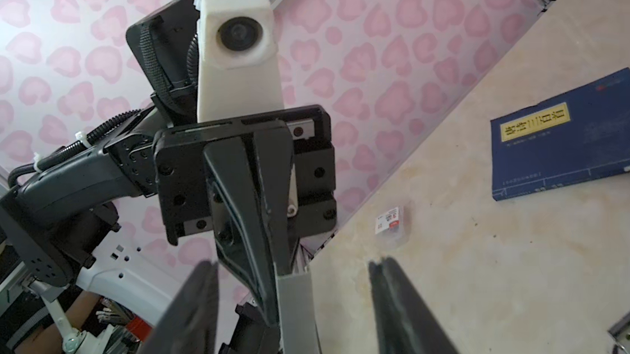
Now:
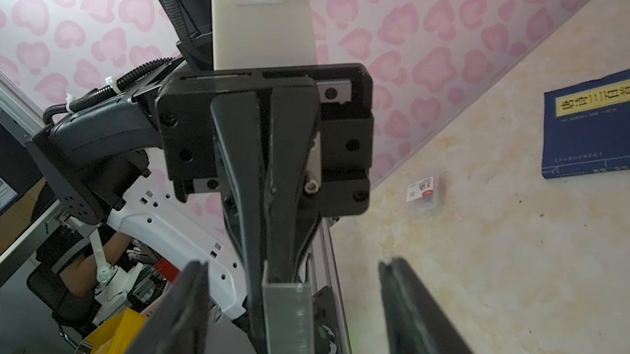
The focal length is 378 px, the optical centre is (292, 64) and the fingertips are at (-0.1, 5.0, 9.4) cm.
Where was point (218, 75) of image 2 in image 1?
[203, 126]
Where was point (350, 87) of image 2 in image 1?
[312, 125]
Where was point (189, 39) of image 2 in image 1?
[167, 94]
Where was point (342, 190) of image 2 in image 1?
[315, 211]
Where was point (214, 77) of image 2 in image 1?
[201, 128]
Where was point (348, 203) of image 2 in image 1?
[320, 222]
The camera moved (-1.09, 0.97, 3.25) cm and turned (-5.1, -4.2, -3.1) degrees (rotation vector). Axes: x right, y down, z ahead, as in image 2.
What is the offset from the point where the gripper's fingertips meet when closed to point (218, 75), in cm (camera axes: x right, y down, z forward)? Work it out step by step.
Match in image 1: (203, 126)
Lens distortion: small, but non-square pixels can throw off triangulation
Depth ≈ 17.8 cm
Right of the camera = (x − centre x) × depth / focal length = (218 − 292) × 17.8 / 378 = -3.5 cm
Down from the camera = (y − centre y) × depth / focal length = (75 − 64) × 17.8 / 378 = 0.5 cm
Offset = (right, down, depth) − fingertips = (-3.5, 0.5, 17.8) − (-0.1, 5.0, 9.4) = (-3.4, -4.5, 8.4) cm
Between the fingers? no
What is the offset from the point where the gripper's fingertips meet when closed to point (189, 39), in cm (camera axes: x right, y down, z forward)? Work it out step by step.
Match in image 1: (167, 94)
Lens distortion: small, but non-square pixels can throw off triangulation
Depth ≈ 26.4 cm
Right of the camera = (x − centre x) × depth / focal length = (189 − 292) × 26.4 / 378 = -7.2 cm
Down from the camera = (y − centre y) × depth / focal length = (39 − 64) × 26.4 / 378 = -1.7 cm
Offset = (right, down, depth) − fingertips = (-7.2, -1.7, 26.4) − (-0.1, 5.0, 9.4) = (-7.1, -6.7, 17.0) cm
Between the fingers? no
